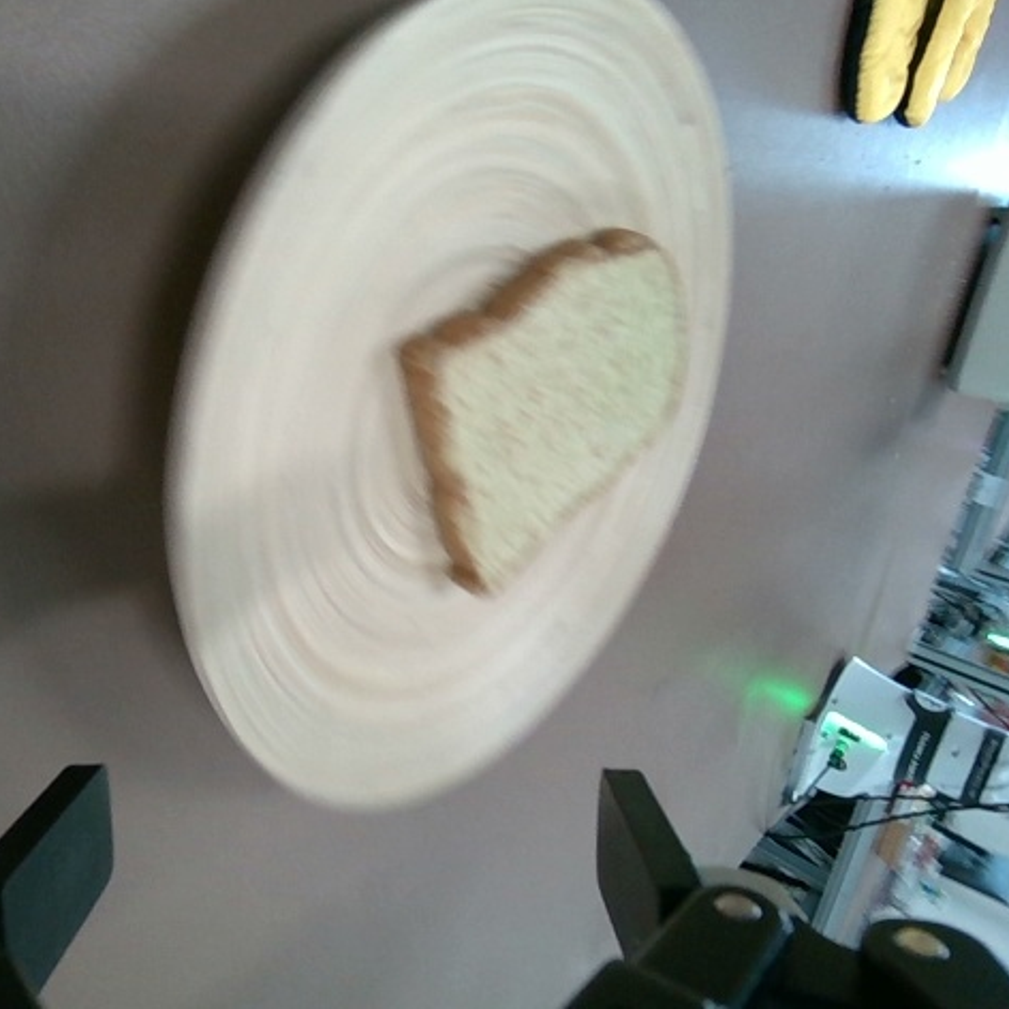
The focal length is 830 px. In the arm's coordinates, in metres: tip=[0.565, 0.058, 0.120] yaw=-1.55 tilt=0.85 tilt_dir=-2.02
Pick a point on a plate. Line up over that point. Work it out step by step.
Plate: pixel (501, 120)
Going straight down, the gripper lands at: (73, 598)
Error right in the image: about 0.157 m
Error up in the image: about 0.127 m
Image right, in the arm's axes = (cos(yaw), sin(yaw)) = (cos(-1.55), sin(-1.55)) = (0.021, -1.000)
Image up, in the arm's axes = (-sin(yaw), cos(yaw)) = (1.000, 0.021)
Move = error right * image right + error up * image up = 0.157 * (0.021, -1.000) + 0.127 * (1.000, 0.021) = (0.130, -0.154) m
Target = tip + move = (0.565, 0.058) + (0.130, -0.154) = (0.695, -0.096) m
Length of the move = sqrt(0.130^2 + (-0.154)^2) = 0.202 m
Lined up before the move (within 0.02 m)? 0.202 >= 0.02, so no
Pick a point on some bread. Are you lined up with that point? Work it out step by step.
Bread: pixel (539, 390)
Going straight down, the gripper lands at: (73, 598)
Error right in the image: about 0.184 m
Error up in the image: about 0.028 m
Image right, in the arm's axes = (cos(yaw), sin(yaw)) = (cos(-1.55), sin(-1.55)) = (0.021, -1.000)
Image up, in the arm's axes = (-sin(yaw), cos(yaw)) = (1.000, 0.021)
Move = error right * image right + error up * image up = 0.184 * (0.021, -1.000) + 0.028 * (1.000, 0.021) = (0.032, -0.183) m
Target = tip + move = (0.565, 0.058) + (0.032, -0.183) = (0.597, -0.125) m
Length of the move = sqrt(0.032^2 + (-0.183)^2) = 0.186 m
Lined up (within 0.02 m)? 0.186 >= 0.02, so no
